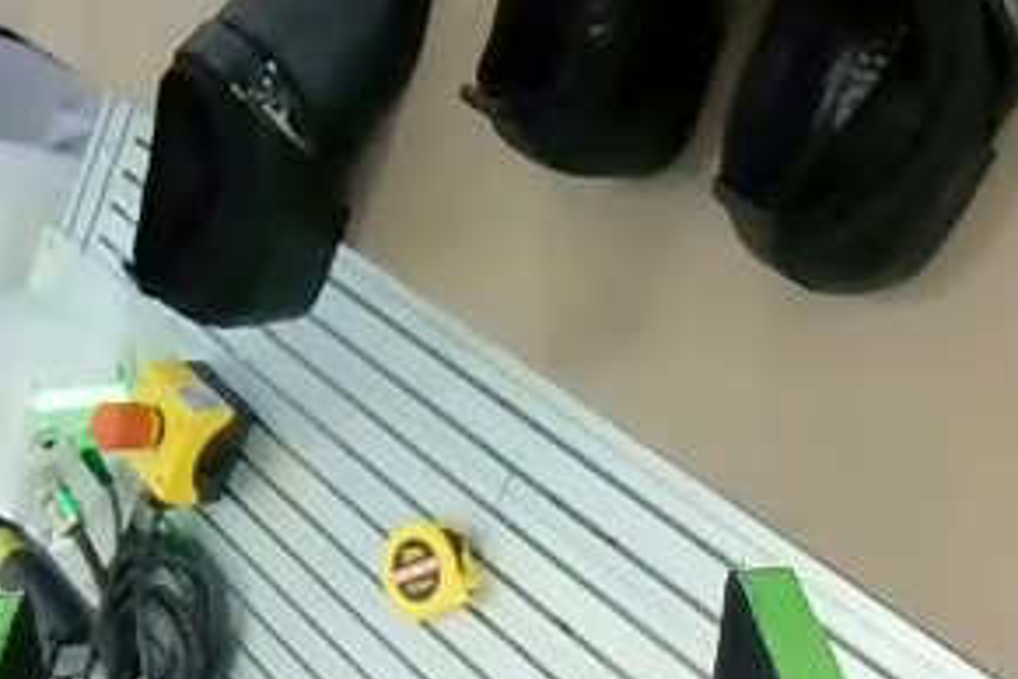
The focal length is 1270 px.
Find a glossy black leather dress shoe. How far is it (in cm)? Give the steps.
Position in the image: (285, 82)
Edges: (202, 30), (390, 107)
Size in pixels = √((390 − 202)² + (107 − 30)²) = 203 px
Actual size ≈ 10.1 cm
Distance = focal length × actual size / size in pixels = 1270 × 10.1 / 203 = 63.2 cm
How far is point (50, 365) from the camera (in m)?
0.942
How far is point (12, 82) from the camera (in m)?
2.763
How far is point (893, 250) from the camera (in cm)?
40.2
